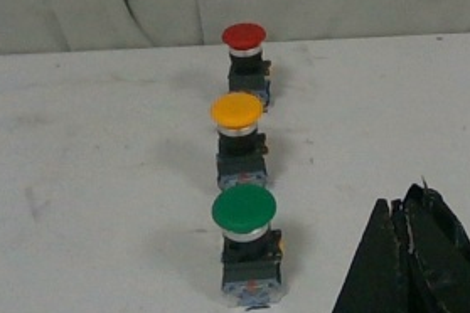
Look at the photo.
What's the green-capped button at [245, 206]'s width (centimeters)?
3.7

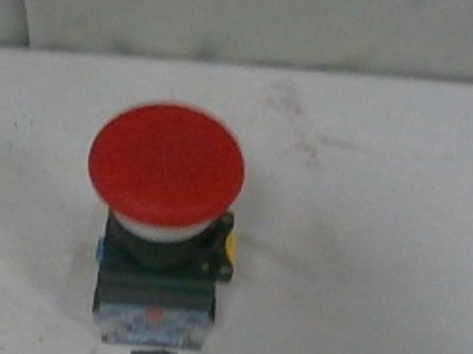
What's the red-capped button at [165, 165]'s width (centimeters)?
3.8

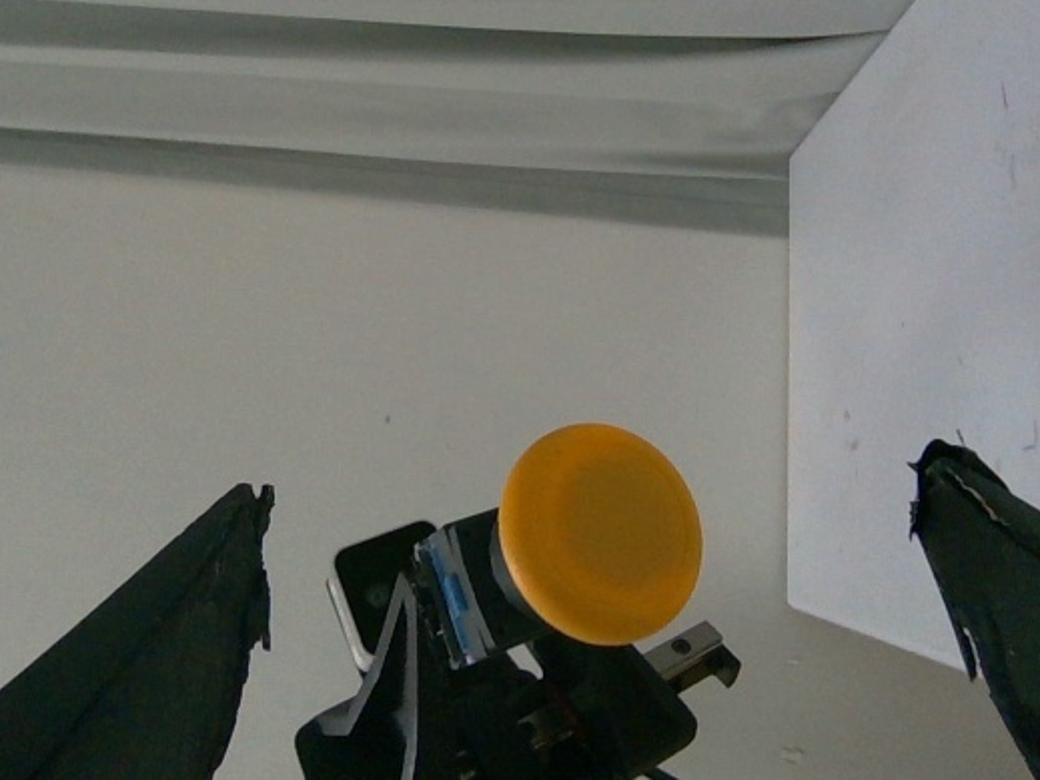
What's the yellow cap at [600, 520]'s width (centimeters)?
3.6

